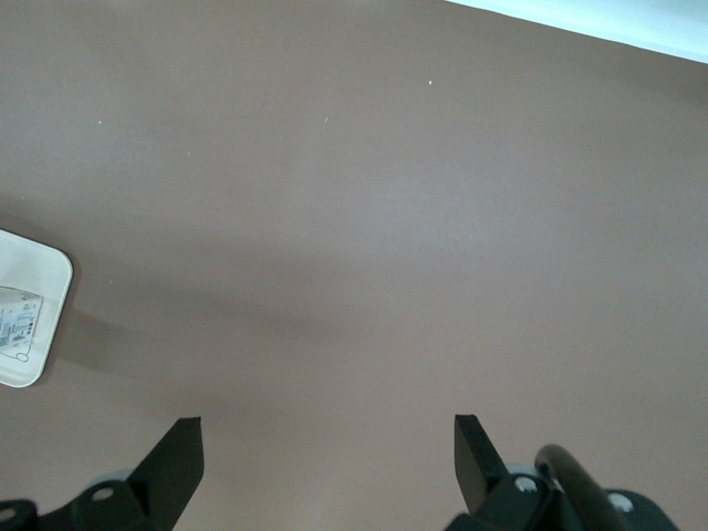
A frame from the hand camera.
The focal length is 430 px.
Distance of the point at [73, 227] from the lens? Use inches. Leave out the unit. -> 24.8
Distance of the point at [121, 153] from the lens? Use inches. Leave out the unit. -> 24.4
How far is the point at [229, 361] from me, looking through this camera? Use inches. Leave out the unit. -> 25.4
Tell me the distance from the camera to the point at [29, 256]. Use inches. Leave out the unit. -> 24.6
